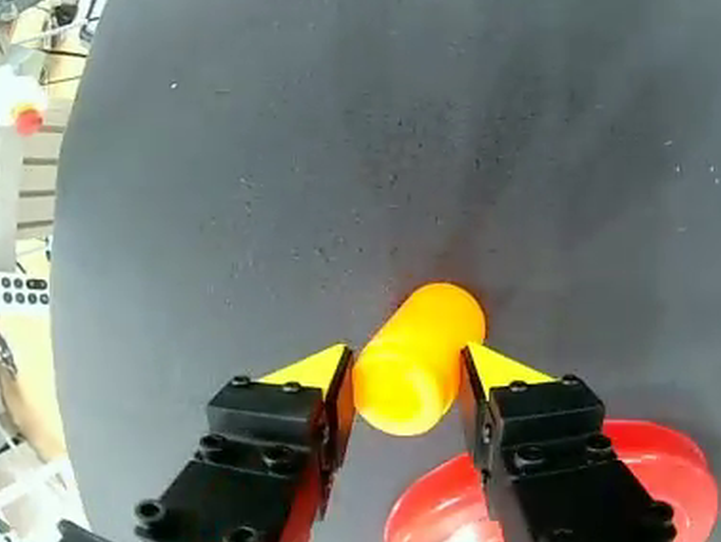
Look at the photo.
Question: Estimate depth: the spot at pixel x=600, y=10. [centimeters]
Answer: 10.0

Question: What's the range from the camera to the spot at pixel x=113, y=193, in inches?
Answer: 7.0

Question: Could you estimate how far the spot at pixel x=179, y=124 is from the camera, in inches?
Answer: 6.2

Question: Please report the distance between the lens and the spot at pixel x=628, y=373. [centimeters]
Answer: 12.9

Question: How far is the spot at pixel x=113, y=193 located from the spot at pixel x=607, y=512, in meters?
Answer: 0.227

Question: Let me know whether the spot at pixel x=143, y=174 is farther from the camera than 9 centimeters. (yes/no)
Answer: yes

